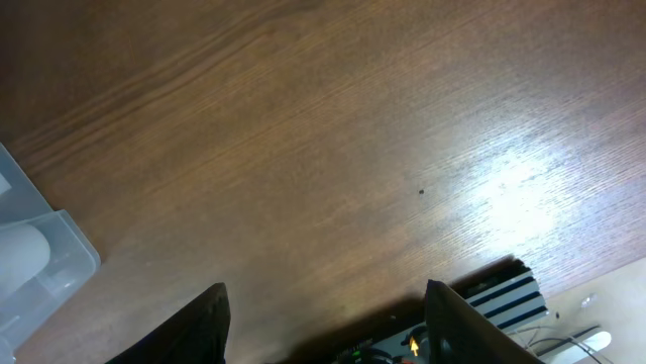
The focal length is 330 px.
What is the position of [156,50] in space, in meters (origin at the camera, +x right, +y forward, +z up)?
(-0.150, 0.298, 0.120)

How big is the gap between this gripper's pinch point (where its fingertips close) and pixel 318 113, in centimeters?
23.9

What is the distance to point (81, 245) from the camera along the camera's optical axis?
1.114ft

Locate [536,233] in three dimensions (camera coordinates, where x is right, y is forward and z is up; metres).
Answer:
(0.228, 0.342, -0.055)

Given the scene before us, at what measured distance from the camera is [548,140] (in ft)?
1.04

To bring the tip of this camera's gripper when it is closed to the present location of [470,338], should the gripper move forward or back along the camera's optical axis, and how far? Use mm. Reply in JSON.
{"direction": "back", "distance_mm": 31}

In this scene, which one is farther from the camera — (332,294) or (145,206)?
(332,294)

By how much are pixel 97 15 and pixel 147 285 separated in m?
0.27

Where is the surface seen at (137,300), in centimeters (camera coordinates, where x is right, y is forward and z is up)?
(-20.3, 36.2, -13.3)

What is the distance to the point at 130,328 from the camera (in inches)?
14.57

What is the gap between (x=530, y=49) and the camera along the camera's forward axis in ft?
0.98

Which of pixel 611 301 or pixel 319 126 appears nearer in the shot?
pixel 319 126

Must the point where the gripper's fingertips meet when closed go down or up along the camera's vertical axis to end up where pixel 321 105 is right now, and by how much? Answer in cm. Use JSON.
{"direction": "up", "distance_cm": 10.6}

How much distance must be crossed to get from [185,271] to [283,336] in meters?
0.13

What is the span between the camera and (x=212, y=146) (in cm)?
32.0

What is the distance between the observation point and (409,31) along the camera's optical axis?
29.5 cm

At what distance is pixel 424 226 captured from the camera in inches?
13.40

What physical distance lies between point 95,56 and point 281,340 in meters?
0.35

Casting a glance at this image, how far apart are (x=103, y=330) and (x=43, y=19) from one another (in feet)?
1.07

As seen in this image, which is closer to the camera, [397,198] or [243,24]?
[243,24]

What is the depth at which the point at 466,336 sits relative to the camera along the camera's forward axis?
6.5 centimetres

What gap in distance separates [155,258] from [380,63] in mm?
304

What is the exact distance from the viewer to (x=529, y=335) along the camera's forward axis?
1.235 feet

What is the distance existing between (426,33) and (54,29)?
1.107 ft

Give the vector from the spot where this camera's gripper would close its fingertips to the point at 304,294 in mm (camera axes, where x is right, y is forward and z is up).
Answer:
(-17, 265, -90)
